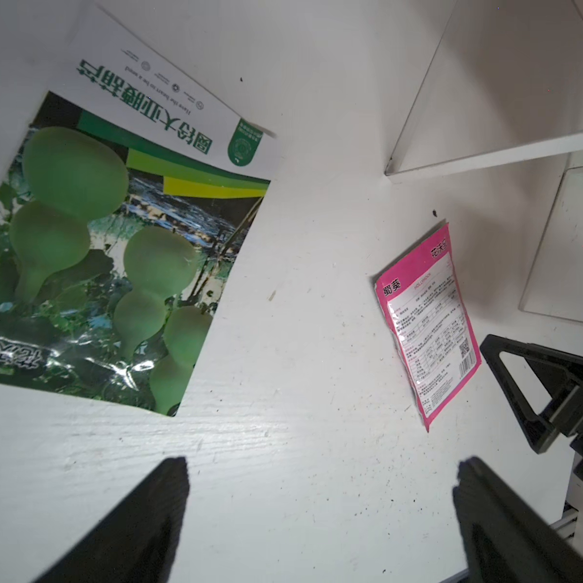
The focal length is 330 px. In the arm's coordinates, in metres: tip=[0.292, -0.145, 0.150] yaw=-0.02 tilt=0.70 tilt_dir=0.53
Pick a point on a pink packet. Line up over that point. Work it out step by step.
Pink packet: pixel (417, 286)
Spot straight below the gripper: (197, 348)
Error right in the picture ≈ 0.202 m
Error up in the picture ≈ 0.021 m
Picture right, in the arm's axes = (cos(yaw), sin(yaw)) = (cos(-0.02), sin(-0.02)) = (1.000, -0.020)
Picture up, in the arm's axes = (-sin(yaw), cos(yaw)) = (0.020, 1.000)
Move = error right × picture right + error up × picture up = 0.202 × (1.000, -0.020) + 0.021 × (0.020, 1.000) = (0.202, 0.017) m
Goal = tip + move = (0.292, -0.145) + (0.202, 0.017) = (0.494, -0.128) m
Length of the move = √(0.202² + 0.017²) = 0.203 m
Lined up already (within 0.02 m)? 0.203 ≥ 0.02, so no
